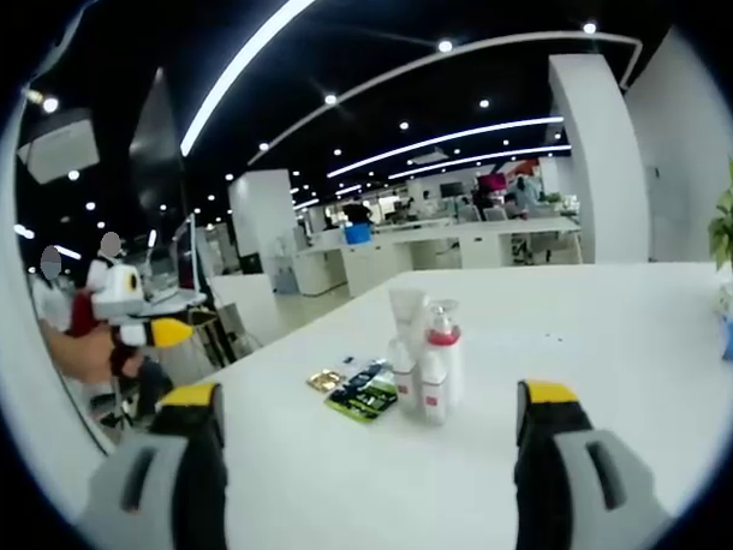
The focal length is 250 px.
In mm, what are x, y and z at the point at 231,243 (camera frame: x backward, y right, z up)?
(-4917, -2957, 693)

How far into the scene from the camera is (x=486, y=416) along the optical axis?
279 mm

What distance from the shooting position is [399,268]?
2.902m

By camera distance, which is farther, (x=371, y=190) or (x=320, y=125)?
(x=371, y=190)

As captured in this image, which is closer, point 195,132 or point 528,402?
point 528,402

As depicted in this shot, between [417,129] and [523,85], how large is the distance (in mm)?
2206

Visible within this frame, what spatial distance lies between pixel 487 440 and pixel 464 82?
3793mm

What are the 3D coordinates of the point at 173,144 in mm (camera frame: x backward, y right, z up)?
(-435, -495, 332)

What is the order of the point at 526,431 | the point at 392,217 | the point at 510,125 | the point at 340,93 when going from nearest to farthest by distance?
the point at 526,431
the point at 340,93
the point at 510,125
the point at 392,217

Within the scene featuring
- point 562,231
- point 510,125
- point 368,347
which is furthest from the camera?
point 510,125

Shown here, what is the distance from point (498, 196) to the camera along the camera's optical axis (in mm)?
3928

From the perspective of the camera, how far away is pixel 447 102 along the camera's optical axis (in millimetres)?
3096

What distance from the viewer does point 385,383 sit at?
416mm

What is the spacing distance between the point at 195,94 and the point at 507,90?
160.28 inches

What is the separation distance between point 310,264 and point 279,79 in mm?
2666

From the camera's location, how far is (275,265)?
14.039ft

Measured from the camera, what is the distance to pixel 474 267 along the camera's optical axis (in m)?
2.256

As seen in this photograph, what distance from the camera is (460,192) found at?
16.001ft

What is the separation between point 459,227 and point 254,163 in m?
3.844

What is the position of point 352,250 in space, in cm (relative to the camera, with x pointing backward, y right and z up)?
(-312.8, -17.2, 30.7)

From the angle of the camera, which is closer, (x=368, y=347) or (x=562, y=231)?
(x=368, y=347)

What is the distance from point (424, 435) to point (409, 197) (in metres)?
5.186

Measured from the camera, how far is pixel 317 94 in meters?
2.547
